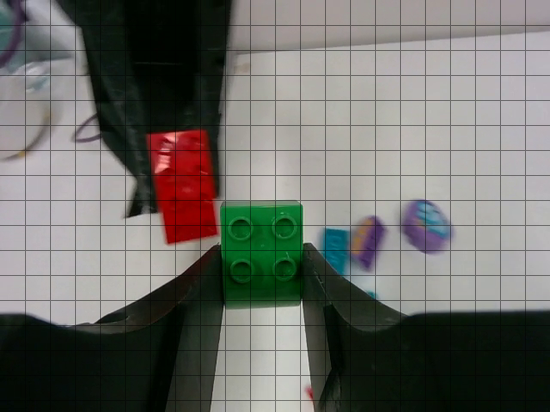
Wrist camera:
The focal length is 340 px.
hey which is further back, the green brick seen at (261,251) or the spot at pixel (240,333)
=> the spot at pixel (240,333)
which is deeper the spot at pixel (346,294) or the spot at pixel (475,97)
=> the spot at pixel (475,97)
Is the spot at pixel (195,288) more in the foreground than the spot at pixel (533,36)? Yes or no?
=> yes
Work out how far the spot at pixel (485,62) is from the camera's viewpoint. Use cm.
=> around 58.0cm
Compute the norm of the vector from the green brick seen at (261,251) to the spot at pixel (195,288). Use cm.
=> around 4.0cm
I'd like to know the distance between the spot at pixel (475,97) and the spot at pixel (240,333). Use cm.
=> around 50.4cm
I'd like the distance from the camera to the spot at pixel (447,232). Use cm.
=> around 39.1cm
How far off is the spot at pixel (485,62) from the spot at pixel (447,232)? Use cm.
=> around 37.5cm
